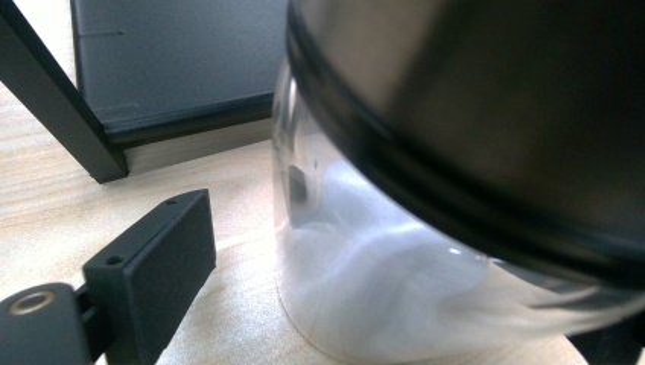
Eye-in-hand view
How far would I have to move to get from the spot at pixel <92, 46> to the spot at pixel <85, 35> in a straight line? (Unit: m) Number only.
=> 0.009
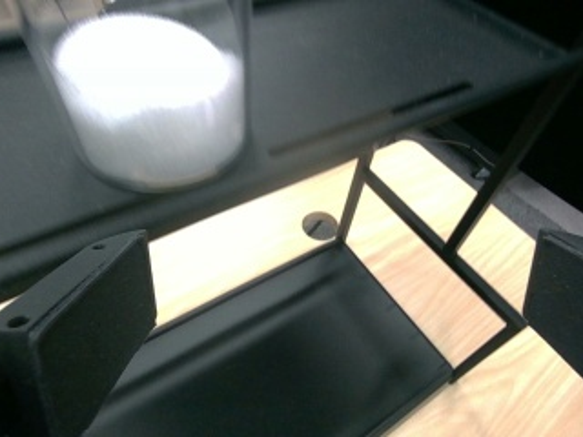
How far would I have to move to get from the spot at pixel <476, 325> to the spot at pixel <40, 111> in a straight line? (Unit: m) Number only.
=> 0.436
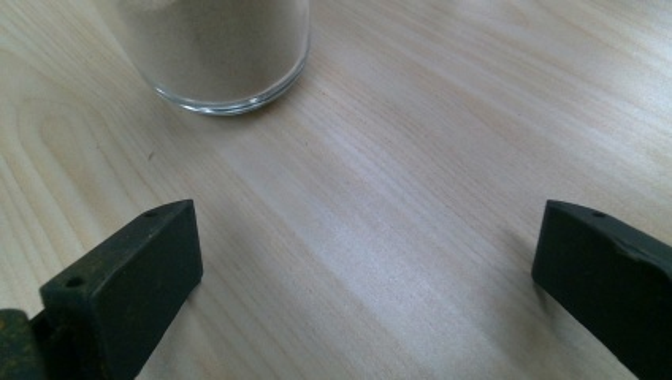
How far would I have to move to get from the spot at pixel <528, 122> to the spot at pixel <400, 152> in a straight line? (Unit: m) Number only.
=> 0.053
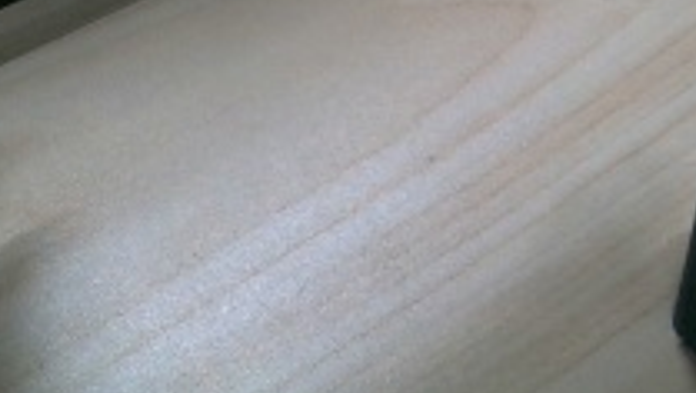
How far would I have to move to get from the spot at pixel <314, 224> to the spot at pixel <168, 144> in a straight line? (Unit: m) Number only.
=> 0.036
